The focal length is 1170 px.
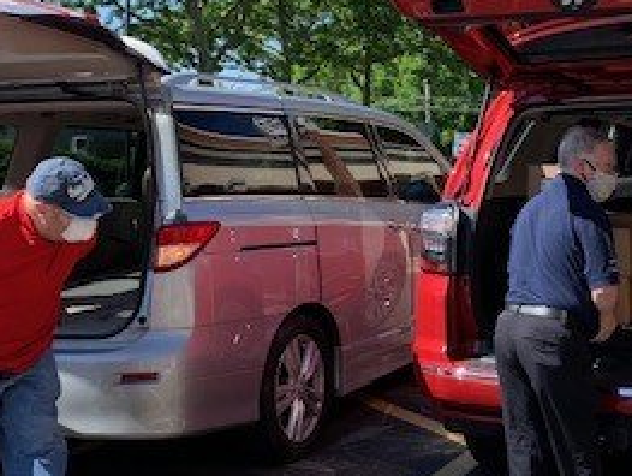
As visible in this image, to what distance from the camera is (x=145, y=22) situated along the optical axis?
29.0m

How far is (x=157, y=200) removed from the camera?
500cm

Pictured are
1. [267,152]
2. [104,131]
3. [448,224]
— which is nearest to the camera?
[448,224]

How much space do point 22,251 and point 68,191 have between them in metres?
0.31

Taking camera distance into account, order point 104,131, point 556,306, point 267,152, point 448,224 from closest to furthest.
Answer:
point 556,306
point 448,224
point 267,152
point 104,131

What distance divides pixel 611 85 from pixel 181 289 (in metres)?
2.05

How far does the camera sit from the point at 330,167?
6.29 metres

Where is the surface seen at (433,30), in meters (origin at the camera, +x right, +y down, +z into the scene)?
(0.45, -0.80, 4.44)

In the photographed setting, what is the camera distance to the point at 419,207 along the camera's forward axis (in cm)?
714

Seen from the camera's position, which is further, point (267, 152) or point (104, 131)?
point (104, 131)

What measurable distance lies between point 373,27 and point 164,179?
77.6 feet

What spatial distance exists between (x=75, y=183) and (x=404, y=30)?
82.8 feet

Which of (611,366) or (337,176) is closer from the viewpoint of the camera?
(611,366)

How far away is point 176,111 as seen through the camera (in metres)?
5.18

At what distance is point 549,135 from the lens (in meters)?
5.68

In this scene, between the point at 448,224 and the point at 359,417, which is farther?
the point at 359,417

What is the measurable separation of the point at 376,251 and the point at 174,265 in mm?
1794

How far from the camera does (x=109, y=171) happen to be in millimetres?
7002

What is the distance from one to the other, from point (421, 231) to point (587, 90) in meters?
1.00

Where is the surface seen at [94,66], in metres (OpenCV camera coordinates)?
(-0.98, -0.77, 5.35)

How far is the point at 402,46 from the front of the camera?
29.1 meters

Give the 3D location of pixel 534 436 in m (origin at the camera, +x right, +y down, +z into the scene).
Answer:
(0.79, 0.72, 4.23)

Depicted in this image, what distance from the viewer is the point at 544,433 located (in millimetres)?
4249
